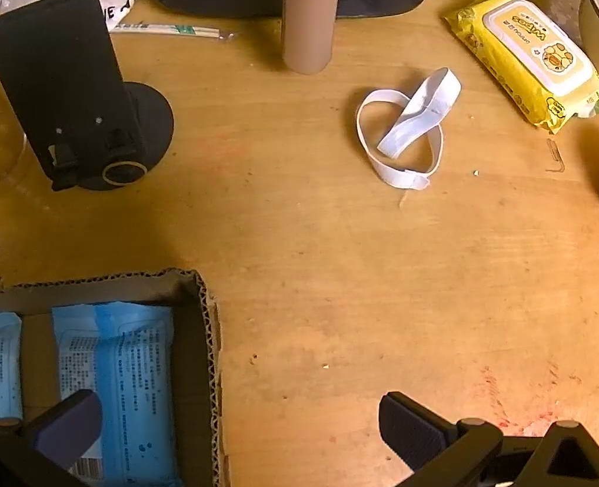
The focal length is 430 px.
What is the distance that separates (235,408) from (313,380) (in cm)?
5.1

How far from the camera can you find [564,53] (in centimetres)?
29.2

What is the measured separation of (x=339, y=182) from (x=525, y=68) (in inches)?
7.44

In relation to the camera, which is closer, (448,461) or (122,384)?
(448,461)

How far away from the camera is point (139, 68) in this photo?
30.8 cm

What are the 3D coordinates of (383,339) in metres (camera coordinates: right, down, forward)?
(0.054, 0.059, 0.267)

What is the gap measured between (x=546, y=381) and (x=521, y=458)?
238mm

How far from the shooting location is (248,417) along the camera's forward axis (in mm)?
247

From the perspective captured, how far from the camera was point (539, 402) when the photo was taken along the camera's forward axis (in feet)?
0.869

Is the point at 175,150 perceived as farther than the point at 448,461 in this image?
Yes

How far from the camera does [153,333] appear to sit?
0.779 feet

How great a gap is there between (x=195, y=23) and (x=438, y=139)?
21.0 centimetres

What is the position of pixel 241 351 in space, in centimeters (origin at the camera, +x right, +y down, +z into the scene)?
(-3.5, 6.5, 25.7)

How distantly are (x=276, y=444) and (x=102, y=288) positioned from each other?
13.8 cm

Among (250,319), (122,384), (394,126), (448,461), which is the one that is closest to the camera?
(448,461)

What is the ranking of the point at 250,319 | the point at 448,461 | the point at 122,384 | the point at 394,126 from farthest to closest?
the point at 394,126, the point at 250,319, the point at 122,384, the point at 448,461

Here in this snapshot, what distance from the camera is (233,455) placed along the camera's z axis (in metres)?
0.239

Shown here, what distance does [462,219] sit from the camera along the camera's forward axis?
295mm

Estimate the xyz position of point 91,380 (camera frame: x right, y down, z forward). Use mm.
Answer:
(-120, 78, 223)

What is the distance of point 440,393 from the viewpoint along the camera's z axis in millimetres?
261

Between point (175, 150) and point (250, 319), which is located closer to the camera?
point (250, 319)

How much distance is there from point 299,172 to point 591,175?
0.261 m

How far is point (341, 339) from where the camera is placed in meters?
0.265
